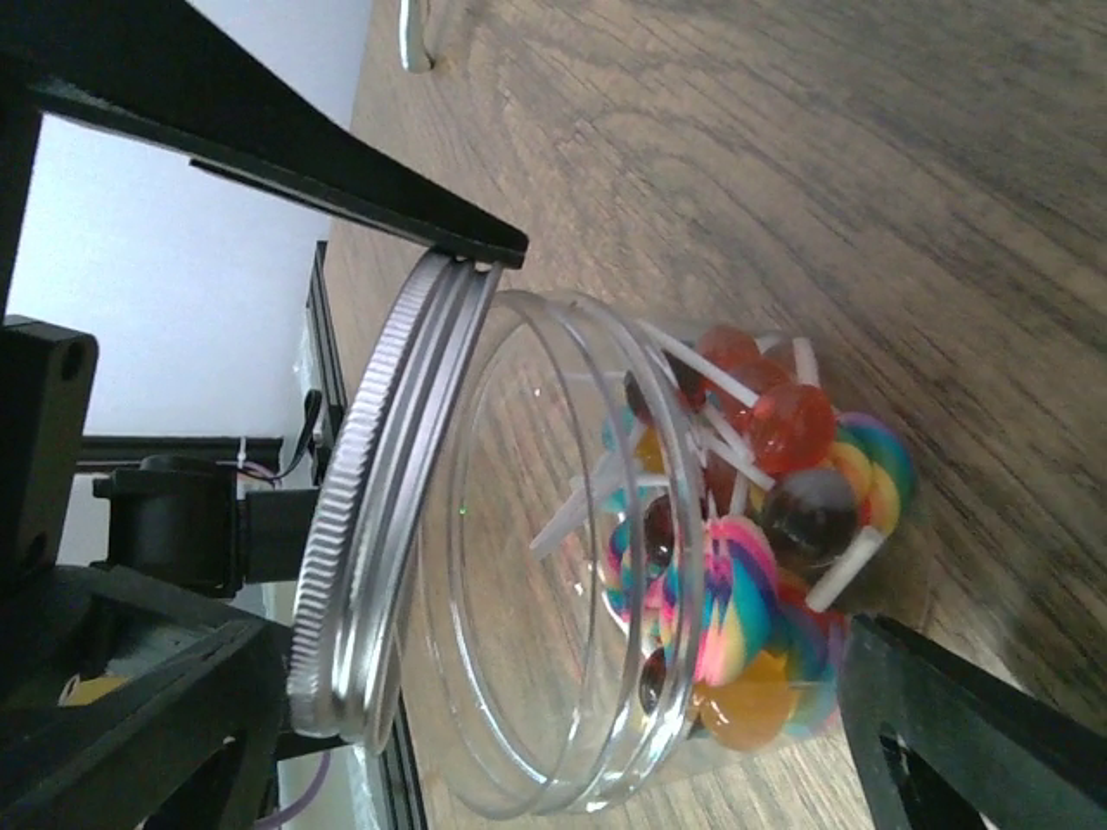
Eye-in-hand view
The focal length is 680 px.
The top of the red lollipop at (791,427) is 1.1 inches above the tabletop.
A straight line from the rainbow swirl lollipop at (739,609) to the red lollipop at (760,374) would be 1.6 inches long.
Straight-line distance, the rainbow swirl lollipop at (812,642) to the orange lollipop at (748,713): 0.6 inches.
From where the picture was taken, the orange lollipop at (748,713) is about 3.9 inches away.
